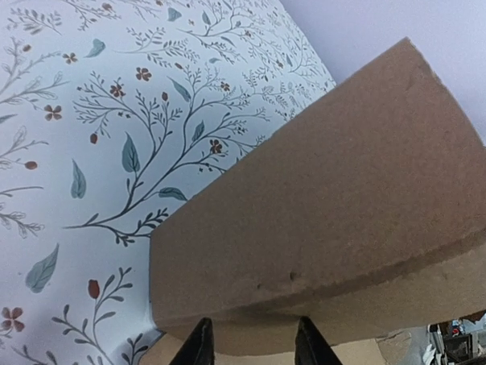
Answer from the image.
Question: How far from the tips of my gripper is the cardboard near (x=365, y=221) (metres)? Digits only.
Answer: 0.058

